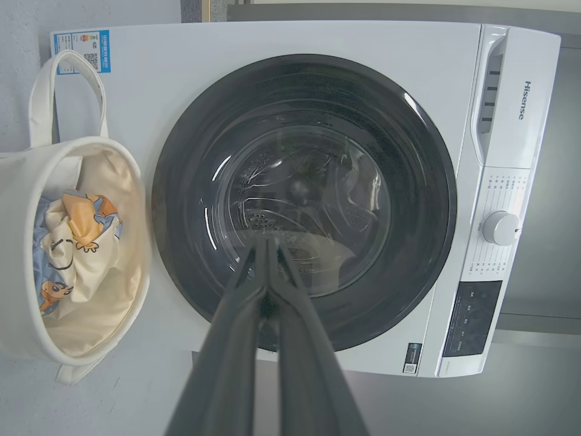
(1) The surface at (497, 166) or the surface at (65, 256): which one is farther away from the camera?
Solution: the surface at (497, 166)
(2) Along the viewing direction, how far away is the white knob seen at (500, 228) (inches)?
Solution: about 19.1 inches
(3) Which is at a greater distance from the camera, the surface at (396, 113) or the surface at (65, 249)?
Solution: the surface at (396, 113)
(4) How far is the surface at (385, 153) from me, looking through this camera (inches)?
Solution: about 18.6 inches
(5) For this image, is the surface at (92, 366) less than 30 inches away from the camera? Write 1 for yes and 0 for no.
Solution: 1
